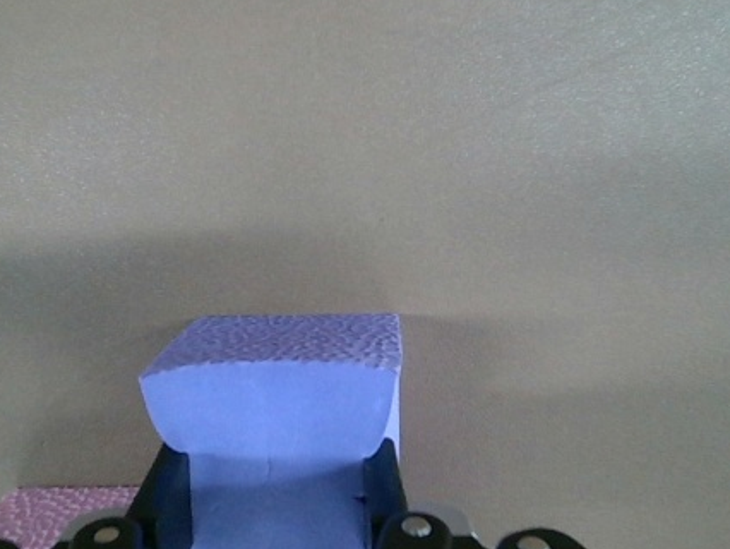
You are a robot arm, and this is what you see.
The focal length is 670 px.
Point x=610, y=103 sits 0.192 metres from the camera.
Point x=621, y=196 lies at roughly 0.195 metres from the camera.
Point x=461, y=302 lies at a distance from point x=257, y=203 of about 0.067 metres.
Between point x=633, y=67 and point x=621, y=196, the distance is 0.037 metres.
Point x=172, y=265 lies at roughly 0.199 metres from the camera.
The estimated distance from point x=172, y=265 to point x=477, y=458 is 0.110 metres.
